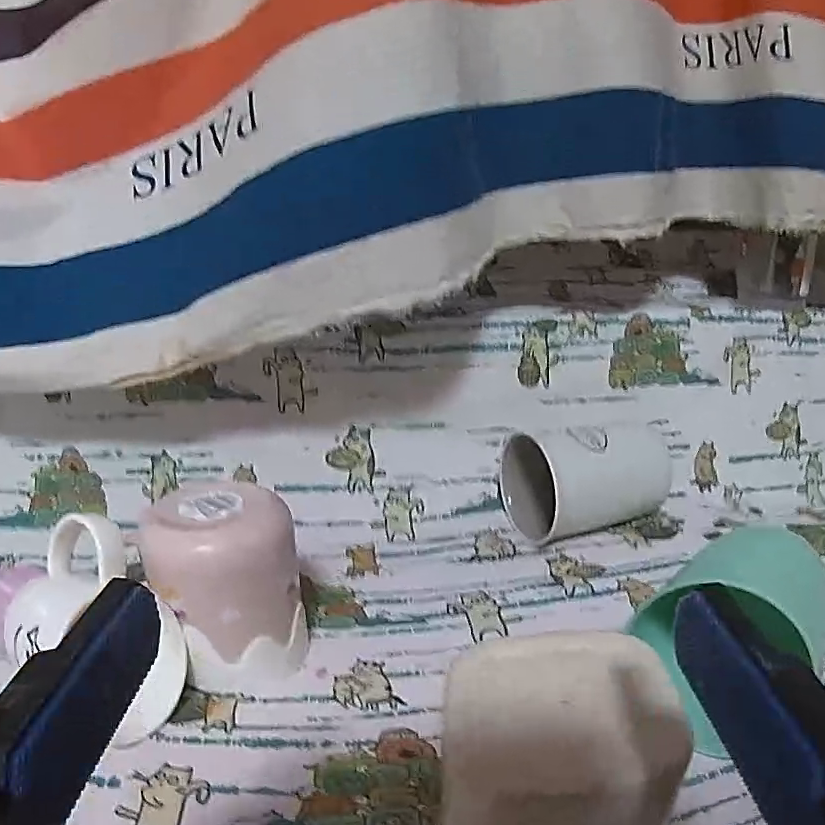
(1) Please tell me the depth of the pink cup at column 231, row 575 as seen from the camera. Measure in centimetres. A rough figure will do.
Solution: 27 cm
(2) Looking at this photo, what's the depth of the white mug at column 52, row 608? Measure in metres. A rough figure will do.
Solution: 0.23 m
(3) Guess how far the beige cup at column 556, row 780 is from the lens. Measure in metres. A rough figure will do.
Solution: 0.12 m
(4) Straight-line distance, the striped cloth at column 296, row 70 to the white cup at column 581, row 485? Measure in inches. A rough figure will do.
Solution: 13 in
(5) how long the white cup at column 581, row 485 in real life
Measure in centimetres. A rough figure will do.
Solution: 13 cm
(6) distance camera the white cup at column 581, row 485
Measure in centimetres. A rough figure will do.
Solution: 40 cm
